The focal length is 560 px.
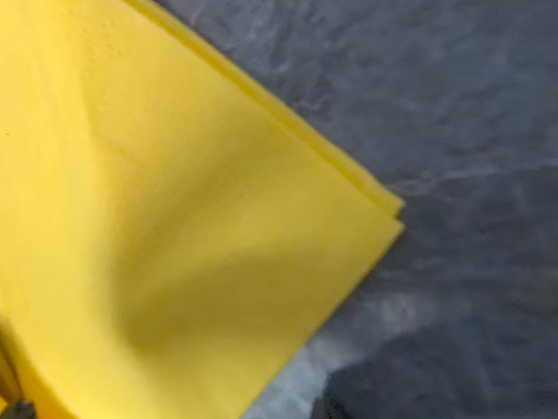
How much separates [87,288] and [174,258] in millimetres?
25

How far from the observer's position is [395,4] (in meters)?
0.075

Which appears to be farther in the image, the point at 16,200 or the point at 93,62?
the point at 16,200

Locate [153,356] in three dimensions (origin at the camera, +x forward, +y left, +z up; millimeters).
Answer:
(112, 25, -26)

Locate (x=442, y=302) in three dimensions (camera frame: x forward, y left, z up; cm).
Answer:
(8.9, -2.2, -1.1)

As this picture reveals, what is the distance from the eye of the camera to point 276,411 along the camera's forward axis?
111 mm

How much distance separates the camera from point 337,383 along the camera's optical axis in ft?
0.336

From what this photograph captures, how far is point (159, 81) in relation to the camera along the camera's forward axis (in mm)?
90

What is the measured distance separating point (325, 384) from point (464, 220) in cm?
3.8

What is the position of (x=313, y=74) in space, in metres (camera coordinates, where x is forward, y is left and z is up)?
(0.083, -0.005, 0.019)

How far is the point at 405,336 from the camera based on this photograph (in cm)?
9.4

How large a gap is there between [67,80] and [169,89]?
0.069 feet

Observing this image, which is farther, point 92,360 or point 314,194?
point 92,360

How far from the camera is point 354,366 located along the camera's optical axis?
0.326 ft

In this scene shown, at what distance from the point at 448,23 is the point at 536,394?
0.049 m

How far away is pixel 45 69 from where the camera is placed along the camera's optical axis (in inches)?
3.81

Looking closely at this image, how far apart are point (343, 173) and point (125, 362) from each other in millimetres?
61

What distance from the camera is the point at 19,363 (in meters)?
0.135

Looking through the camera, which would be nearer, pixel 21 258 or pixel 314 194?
pixel 314 194

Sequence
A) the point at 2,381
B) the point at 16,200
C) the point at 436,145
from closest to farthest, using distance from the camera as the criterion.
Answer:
the point at 436,145, the point at 16,200, the point at 2,381

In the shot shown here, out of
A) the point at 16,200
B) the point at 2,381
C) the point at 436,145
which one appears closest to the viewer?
the point at 436,145

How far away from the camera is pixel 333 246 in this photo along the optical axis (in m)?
0.091

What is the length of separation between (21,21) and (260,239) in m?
0.059
